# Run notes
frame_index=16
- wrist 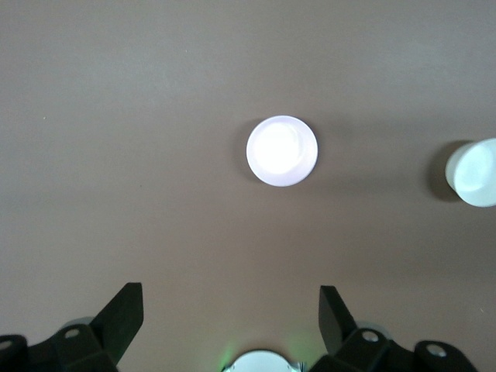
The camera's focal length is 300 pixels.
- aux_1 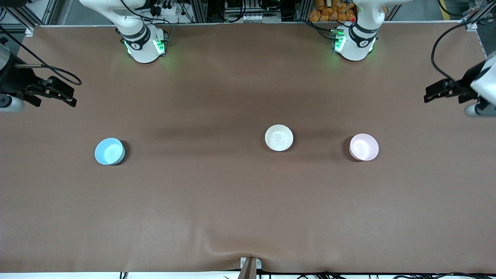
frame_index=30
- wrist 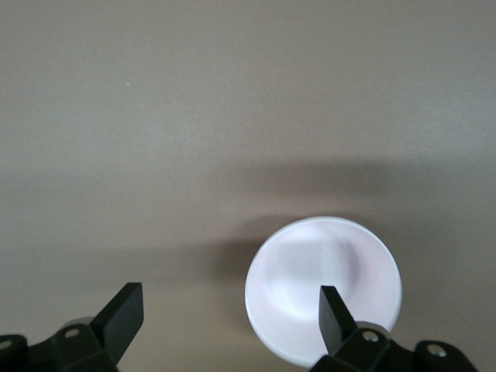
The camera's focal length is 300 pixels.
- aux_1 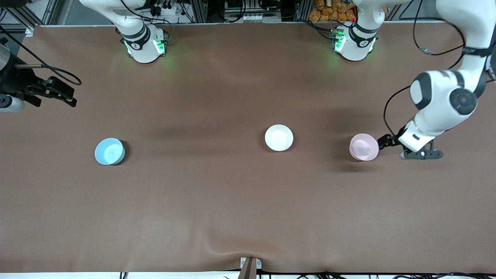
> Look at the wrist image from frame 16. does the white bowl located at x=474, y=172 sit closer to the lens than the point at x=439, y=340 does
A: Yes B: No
A
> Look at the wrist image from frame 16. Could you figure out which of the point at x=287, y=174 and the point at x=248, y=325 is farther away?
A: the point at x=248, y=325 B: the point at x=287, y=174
A
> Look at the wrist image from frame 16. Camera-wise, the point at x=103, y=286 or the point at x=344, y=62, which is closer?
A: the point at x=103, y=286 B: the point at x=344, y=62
B
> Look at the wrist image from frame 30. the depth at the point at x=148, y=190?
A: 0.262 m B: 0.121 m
A
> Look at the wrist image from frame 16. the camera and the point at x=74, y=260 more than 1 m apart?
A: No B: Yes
A
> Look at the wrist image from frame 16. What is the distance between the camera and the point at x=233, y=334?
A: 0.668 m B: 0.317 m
A
